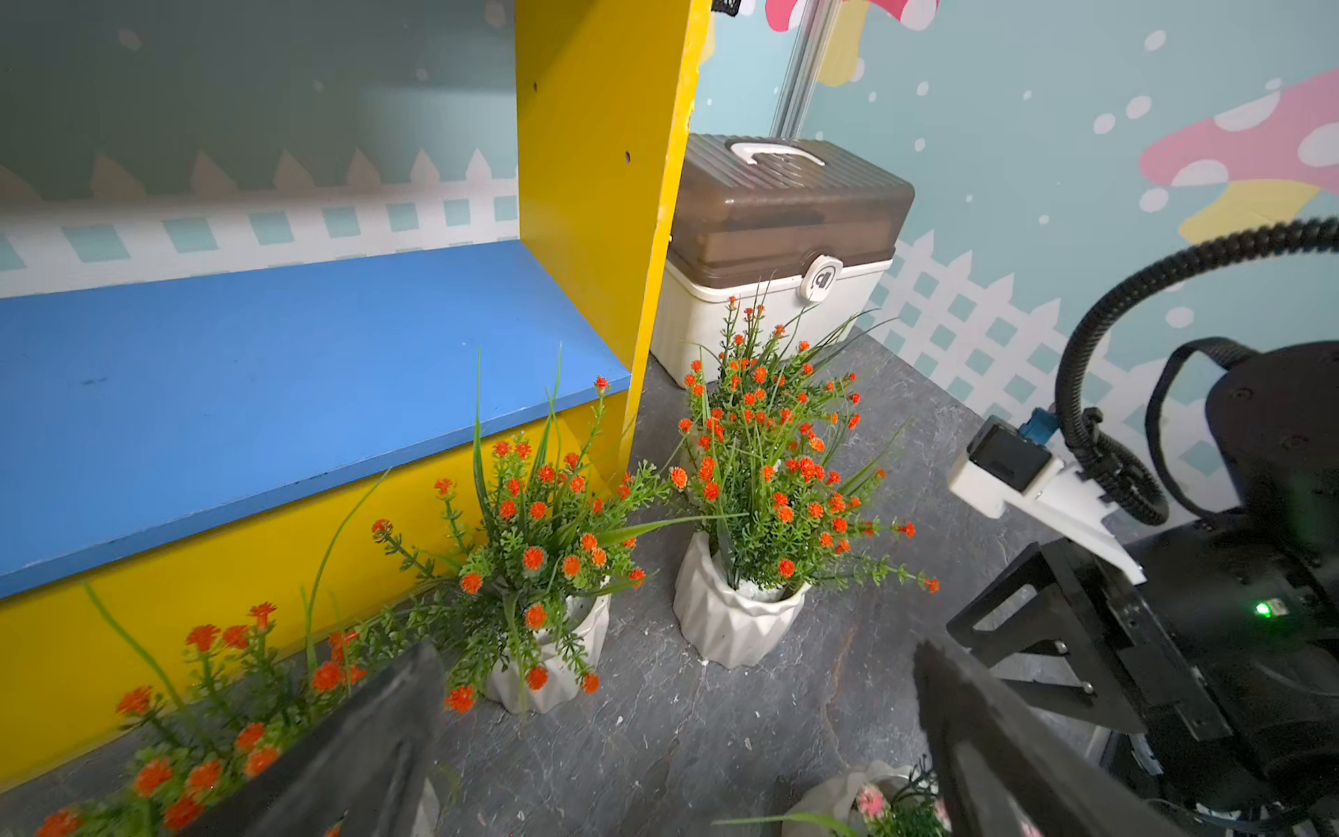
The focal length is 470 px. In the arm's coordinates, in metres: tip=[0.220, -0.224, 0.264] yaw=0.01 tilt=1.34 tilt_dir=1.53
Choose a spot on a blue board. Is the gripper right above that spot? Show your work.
Blue board: at (202, 399)
Going straight down, the gripper lands at: (615, 804)
Gap right in the image ≈ -0.237 m
Gap up in the image ≈ 0.152 m
Image right, in the arm's axes = (cos(yaw), sin(yaw)) = (cos(0.01), sin(0.01)) = (1.000, 0.010)
Image up, in the arm's axes = (-sin(yaw), cos(yaw)) = (-0.010, 1.000)
Move = gap right × image right + gap up × image up = -0.237 × (1.000, 0.010) + 0.152 × (-0.010, 1.000) = (-0.239, 0.150) m
New position = tip + move = (0.220, -0.224) + (-0.239, 0.150) = (-0.019, -0.074) m
Length of the move = √((-0.239)² + 0.150²) = 0.282 m
Lined up (within 0.02 m)? 0.282 ≥ 0.02, so no
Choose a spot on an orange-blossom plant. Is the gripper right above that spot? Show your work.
Orange-blossom plant: at (778, 527)
Going straight down, the gripper lands at: (615, 804)
Gap right in the image ≈ 0.078 m
Gap up in the image ≈ 0.116 m
Image right, in the arm's axes = (cos(yaw), sin(yaw)) = (cos(0.01), sin(0.01)) = (1.000, 0.010)
Image up, in the arm's axes = (-sin(yaw), cos(yaw)) = (-0.010, 1.000)
Move = gap right × image right + gap up × image up = 0.078 × (1.000, 0.010) + 0.116 × (-0.010, 1.000) = (0.077, 0.117) m
New position = tip + move = (0.220, -0.224) + (0.077, 0.117) = (0.297, -0.107) m
Length of the move = √(0.077² + 0.117²) = 0.140 m
Lined up (within 0.02 m)? 0.140 ≥ 0.02, so no
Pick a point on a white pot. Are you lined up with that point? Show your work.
White pot: at (732, 626)
Going straight down, the gripper lands at: (615, 804)
Gap right in the image ≈ 0.077 m
Gap up in the image ≈ 0.108 m
Image right, in the arm's axes = (cos(yaw), sin(yaw)) = (cos(0.01), sin(0.01)) = (1.000, 0.010)
Image up, in the arm's axes = (-sin(yaw), cos(yaw)) = (-0.010, 1.000)
Move = gap right × image right + gap up × image up = 0.077 × (1.000, 0.010) + 0.108 × (-0.010, 1.000) = (0.076, 0.109) m
New position = tip + move = (0.220, -0.224) + (0.076, 0.109) = (0.296, -0.115) m
Length of the move = √(0.076² + 0.109²) = 0.133 m
Lined up (within 0.02 m)? 0.133 ≥ 0.02, so no
